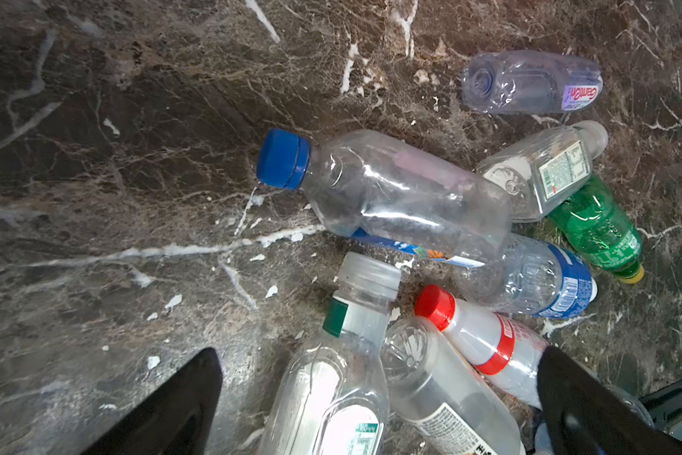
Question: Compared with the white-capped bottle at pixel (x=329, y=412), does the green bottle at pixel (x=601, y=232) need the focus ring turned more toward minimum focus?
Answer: no

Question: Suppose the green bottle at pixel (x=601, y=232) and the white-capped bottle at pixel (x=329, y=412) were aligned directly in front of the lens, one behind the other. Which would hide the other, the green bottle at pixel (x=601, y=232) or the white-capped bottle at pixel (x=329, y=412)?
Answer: the white-capped bottle

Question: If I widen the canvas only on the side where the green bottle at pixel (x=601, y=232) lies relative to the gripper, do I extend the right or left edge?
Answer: right

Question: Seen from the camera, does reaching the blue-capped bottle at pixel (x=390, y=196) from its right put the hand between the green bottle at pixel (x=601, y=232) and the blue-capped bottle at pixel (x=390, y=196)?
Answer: yes

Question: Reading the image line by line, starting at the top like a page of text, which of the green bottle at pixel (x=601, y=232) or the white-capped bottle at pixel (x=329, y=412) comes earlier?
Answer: the green bottle

